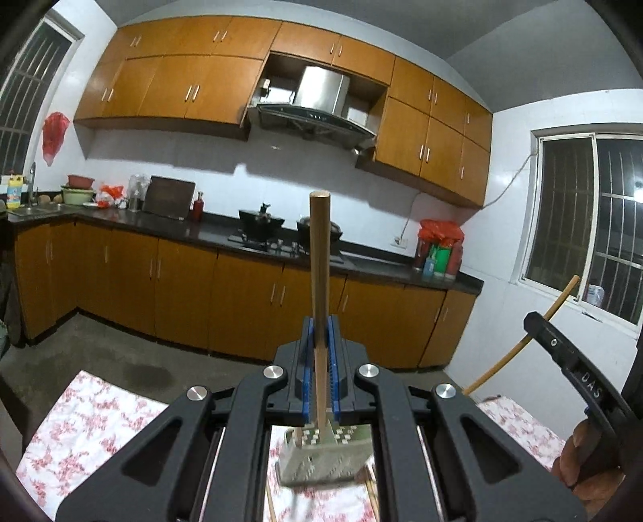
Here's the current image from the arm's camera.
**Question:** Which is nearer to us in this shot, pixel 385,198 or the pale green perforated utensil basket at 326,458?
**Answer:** pale green perforated utensil basket at 326,458

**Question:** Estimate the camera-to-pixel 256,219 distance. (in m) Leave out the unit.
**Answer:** 1.430

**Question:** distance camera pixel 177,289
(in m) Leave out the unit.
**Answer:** 1.261

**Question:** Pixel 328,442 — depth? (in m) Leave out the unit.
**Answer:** 0.243

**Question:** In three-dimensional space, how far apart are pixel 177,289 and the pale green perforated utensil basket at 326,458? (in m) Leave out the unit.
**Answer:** 1.319

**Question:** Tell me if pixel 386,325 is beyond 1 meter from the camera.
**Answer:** Yes.

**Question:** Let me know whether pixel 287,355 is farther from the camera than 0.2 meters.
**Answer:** No.

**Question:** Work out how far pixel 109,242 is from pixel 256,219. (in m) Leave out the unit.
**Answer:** 0.975

